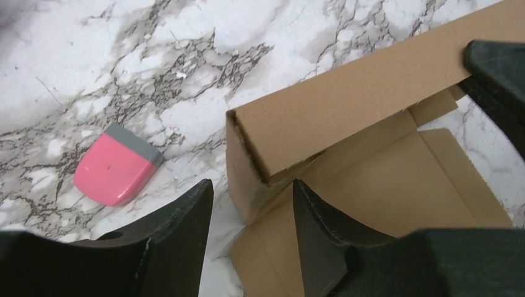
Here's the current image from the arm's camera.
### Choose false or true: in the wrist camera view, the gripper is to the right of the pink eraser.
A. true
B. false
A

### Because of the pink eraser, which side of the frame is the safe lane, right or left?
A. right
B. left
A

